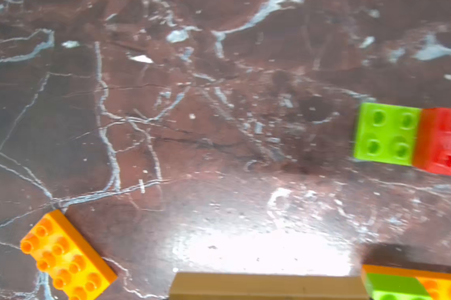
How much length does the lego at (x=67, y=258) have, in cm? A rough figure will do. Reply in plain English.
Around 6 centimetres, longest side.

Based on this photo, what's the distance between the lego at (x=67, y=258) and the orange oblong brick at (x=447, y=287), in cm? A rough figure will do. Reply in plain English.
Around 25 centimetres.

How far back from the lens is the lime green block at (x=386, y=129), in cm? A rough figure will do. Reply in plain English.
It's about 16 centimetres away.

